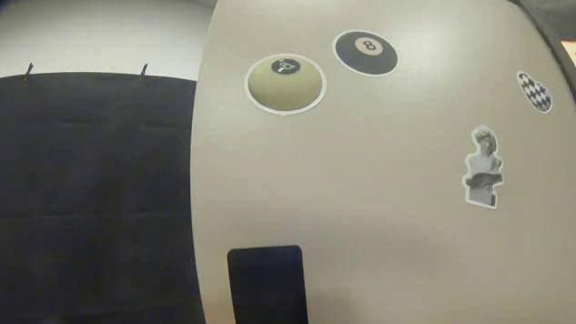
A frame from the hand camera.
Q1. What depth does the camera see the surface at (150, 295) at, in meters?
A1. Approx. 0.834 m.

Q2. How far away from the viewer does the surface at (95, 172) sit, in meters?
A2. Approx. 0.928 m.

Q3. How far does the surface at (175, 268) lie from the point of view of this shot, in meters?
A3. Approx. 0.914 m.

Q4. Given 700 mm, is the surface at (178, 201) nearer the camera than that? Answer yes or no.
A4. No.

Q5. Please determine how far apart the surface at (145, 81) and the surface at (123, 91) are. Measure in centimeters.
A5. Approx. 11.1 cm.

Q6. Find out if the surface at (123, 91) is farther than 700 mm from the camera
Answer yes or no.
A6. Yes.

